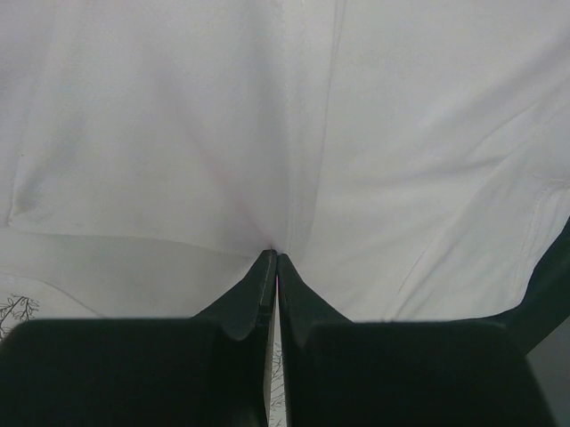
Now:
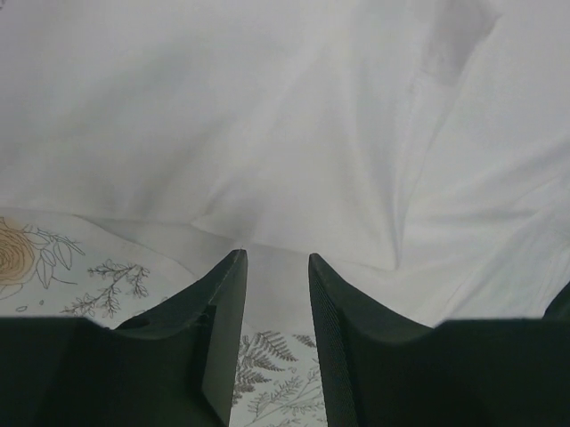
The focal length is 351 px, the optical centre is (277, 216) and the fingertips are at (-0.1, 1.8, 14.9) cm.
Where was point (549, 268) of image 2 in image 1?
[533, 221]
